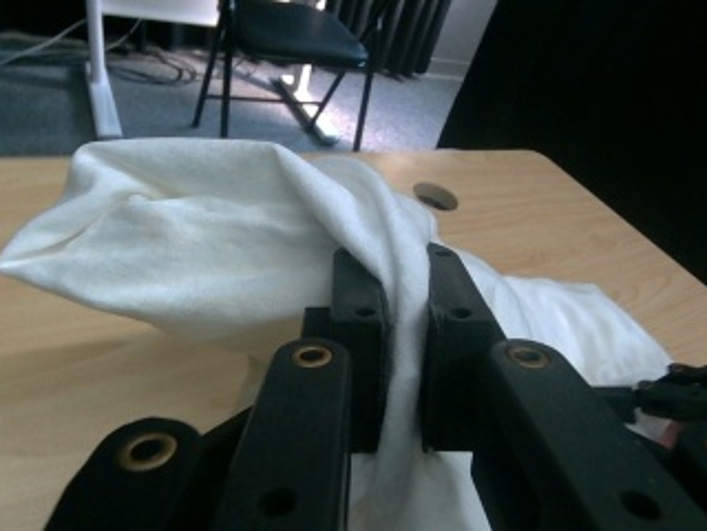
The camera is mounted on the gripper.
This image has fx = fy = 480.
(1) What's the front-to-back distance from point (533, 140) to point (266, 65), relative to the camera? (Unit: inches) Digits only.
Solution: 30.1
(2) Point (76, 313) vs point (496, 54): is the first one nearer the camera?
Solution: yes
(3) From the camera's point of view, is point (89, 363) more than 23 inches away?
Solution: no
(4) camera to point (460, 244) distance pls
(Unit: inches) Digits only.
Solution: 17.6
(5) Tell me the distance between the camera and point (102, 419). (Unit: inches) Digits only.
Solution: 9.5
(6) how far is point (102, 419) from point (533, 140) in real life
(Unit: inches) Digits only.
Solution: 57.2
